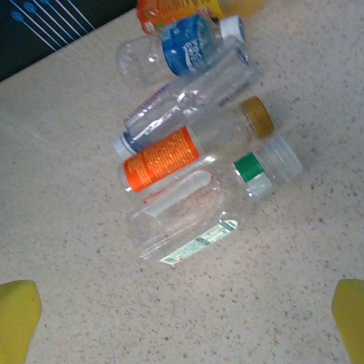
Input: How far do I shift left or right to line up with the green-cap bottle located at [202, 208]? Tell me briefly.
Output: Maybe 17 millimeters right.
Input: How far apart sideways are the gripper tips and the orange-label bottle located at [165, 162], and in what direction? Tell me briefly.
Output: Maybe 17 millimeters left.
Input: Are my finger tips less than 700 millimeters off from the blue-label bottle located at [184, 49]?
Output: Yes.
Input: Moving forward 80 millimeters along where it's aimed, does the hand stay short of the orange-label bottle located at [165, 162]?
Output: Yes.
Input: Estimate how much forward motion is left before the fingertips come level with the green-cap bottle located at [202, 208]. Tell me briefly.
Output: About 158 millimeters, forward only.
